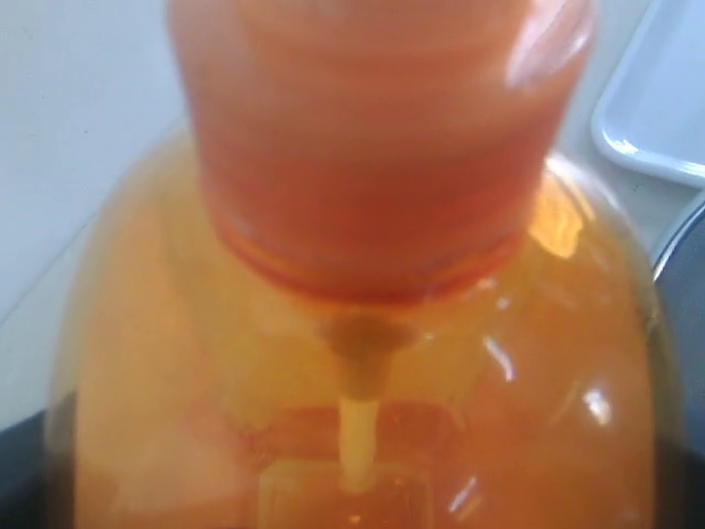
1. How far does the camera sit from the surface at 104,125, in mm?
I'd say 383 millimeters.
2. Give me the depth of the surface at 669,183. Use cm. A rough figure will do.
Maybe 27 centimeters.
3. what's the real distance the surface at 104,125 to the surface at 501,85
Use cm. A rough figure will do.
Looks like 27 centimeters.
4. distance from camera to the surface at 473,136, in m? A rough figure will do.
About 0.35 meters from the camera.
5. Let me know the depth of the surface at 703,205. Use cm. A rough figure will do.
Roughly 19 centimeters.
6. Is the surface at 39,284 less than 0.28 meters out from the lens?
nope
